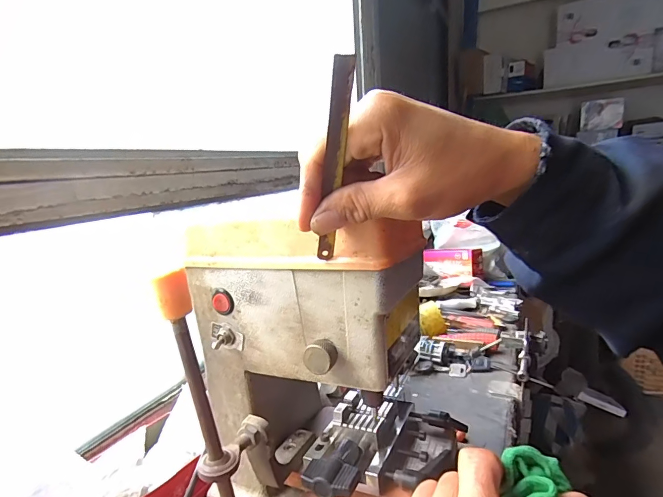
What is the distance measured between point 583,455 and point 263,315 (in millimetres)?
1527

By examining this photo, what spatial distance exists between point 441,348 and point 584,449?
3.640ft

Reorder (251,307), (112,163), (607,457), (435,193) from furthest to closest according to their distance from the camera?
1. (607,457)
2. (112,163)
3. (251,307)
4. (435,193)

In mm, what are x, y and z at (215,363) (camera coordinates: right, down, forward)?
(-100, 99, 347)

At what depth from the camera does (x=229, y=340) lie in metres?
0.333

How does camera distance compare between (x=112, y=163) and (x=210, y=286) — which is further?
(x=112, y=163)

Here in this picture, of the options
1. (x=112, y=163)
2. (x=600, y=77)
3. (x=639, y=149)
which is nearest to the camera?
(x=639, y=149)

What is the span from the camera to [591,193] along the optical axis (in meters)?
0.232

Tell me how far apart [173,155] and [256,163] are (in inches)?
6.87

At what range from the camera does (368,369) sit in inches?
11.11

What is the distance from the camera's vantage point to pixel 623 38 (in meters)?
1.381

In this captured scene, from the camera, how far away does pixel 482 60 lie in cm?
167.8

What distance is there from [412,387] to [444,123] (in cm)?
46.4

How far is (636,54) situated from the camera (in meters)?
1.404

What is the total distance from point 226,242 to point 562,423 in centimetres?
133.9

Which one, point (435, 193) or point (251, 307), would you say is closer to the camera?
point (435, 193)

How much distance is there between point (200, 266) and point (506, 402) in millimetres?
438

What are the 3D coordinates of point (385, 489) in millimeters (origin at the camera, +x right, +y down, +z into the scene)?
(41, 180, 300)

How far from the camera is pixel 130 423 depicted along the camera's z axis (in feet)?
1.536

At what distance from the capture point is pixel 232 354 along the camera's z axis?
0.337 metres

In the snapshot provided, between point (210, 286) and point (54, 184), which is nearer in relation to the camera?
point (210, 286)

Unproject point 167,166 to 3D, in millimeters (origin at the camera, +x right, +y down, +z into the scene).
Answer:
(-200, -100, 492)

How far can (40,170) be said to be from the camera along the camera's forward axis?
1.186 feet
